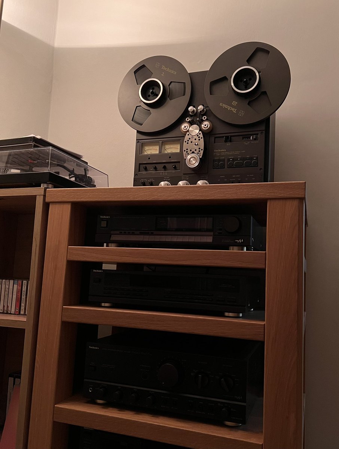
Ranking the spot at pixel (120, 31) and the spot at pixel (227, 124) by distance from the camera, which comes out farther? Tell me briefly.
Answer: I think the spot at pixel (120, 31).
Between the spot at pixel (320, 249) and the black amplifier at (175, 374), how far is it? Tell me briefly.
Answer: I get 0.67 metres.
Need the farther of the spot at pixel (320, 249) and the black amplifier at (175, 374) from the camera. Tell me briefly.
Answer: The spot at pixel (320, 249), I'd say.
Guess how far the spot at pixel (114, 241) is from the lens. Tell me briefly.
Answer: Approximately 1.72 metres.
